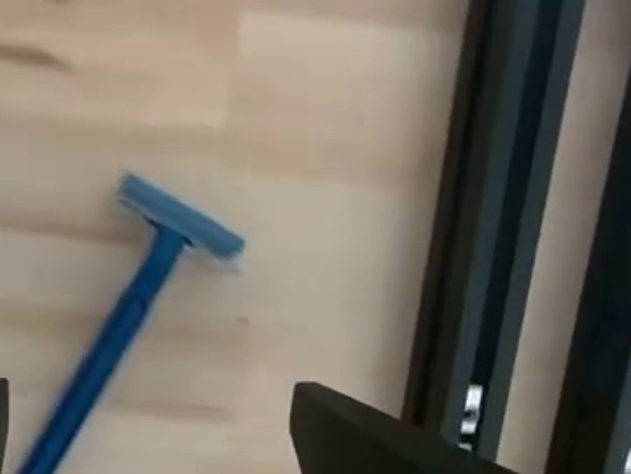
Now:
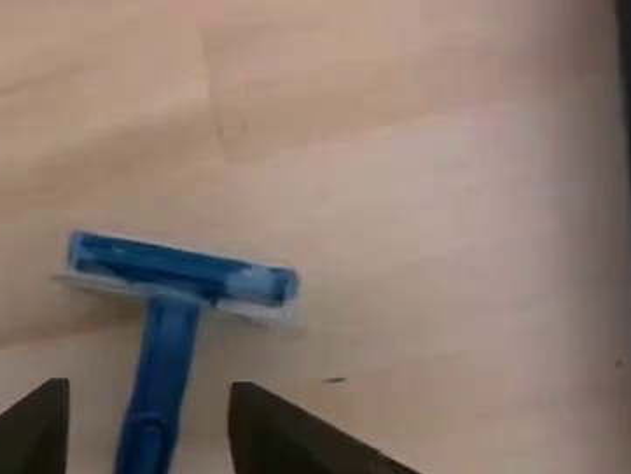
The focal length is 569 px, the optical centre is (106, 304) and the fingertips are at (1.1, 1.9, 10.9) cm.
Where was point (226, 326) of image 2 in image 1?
[191, 262]
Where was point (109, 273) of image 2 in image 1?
[137, 203]
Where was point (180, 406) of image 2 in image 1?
[155, 295]
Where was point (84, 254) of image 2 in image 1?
[126, 187]
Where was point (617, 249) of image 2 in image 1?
[411, 285]
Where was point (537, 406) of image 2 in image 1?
[347, 355]
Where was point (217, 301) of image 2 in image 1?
[194, 244]
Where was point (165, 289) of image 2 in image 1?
[170, 224]
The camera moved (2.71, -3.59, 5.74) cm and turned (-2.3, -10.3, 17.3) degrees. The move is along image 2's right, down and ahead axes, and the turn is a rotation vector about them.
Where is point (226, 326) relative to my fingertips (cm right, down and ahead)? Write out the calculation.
Match in image 1: (191, 262)
Lens distortion: small
Without the rotation = (191, 262) rotated by (2.3, 10.3, -17.3) degrees = (278, 197)
Disparity in y = 197 − 326 = -129 px
Pixels from centre = 197 − 304 = -107 px
Depth = (focal length × move down − pixels from centre × move ahead) / disparity = (569 × (-3.59) − (-107) × 5.74) / (-129) = (-2042.71 − (-614.18)) / (-129) = -1428.53 / (-129) = 11.1 cm
Right of the camera = (x − centre x) × depth / focal length = (226 − 106) × 11.1 / 569 = 2.3 cm
Down from the camera = (y − centre y) × depth / focal length = (326 − 304) × 11.1 / 569 = 0.4 cm
Offset = (right, down, depth) − fingertips = (2.3, 0.4, 11.1) − (1.1, 1.9, 10.9) = (1.2, -1.5, 0.2) cm
Would closing now pinch that exact spot? maybe
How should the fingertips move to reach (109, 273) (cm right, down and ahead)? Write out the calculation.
Match in image 1: (137, 203)
Lens distortion: small
Without the rotation = (137, 203) rotated by (2.3, 10.3, -17.3) degrees = (204, 157)
Disparity in y = 157 − 273 = -116 px
Pixels from centre = 157 − 304 = -147 px
Depth = (focal length × move down − pixels from centre × move ahead) / disparity = (569 × (-3.59) − (-147) × 5.74) / (-116) = (-2042.71 − (-843.78)) / (-116) = -1198.93 / (-116) = 10.3 cm
Right of the camera = (x − centre x) × depth / focal length = (109 − 106) × 10.3 / 569 = 0.1 cm
Down from the camera = (y − centre y) × depth / focal length = (273 − 304) × 10.3 / 569 = -0.6 cm
Offset = (right, down, depth) − fingertips = (0.1, -0.6, 10.3) − (1.1, 1.9, 10.9) = (-1.0, -2.5, -0.6) cm
Would closing now pinch that exact spot? no
